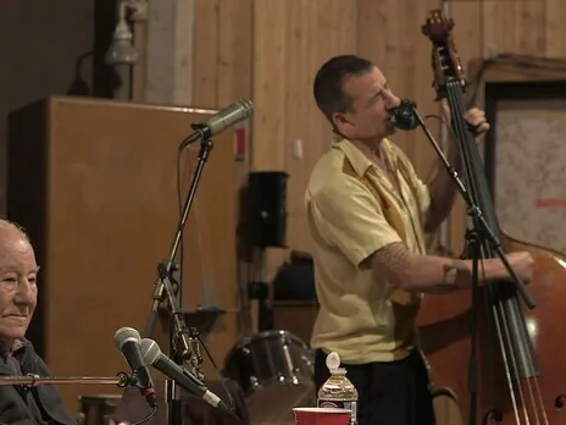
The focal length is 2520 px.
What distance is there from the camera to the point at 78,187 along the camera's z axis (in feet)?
32.6

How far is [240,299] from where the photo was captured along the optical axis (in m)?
11.2

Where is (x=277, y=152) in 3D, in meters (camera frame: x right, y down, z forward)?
(-0.03, -0.28, 11.71)

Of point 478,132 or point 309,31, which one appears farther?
point 309,31

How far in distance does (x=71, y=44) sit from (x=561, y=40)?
7.59 feet

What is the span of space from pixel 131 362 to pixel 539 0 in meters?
7.95

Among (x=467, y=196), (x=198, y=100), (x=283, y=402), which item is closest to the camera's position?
(x=467, y=196)

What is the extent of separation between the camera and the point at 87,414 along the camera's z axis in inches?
348

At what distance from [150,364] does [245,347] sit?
566 cm

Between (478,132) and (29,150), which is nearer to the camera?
(478,132)

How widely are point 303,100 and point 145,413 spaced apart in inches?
197

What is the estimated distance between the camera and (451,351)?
6593 millimetres

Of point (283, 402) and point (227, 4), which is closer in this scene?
point (283, 402)

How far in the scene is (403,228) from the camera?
6.82m

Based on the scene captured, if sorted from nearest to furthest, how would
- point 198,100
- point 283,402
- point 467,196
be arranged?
point 467,196 → point 283,402 → point 198,100

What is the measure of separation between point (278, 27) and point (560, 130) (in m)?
1.42

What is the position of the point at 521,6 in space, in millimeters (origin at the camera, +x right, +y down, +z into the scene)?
(1123, -968, 11886)

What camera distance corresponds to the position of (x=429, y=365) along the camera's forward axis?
661 centimetres

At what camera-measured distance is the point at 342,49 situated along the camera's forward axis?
12087 millimetres

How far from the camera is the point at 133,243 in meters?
10.1

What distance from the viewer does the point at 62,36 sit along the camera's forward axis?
11.1m

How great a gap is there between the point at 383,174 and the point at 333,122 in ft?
0.70

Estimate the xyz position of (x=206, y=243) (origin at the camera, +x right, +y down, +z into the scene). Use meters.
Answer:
(-0.32, 0.13, 10.54)
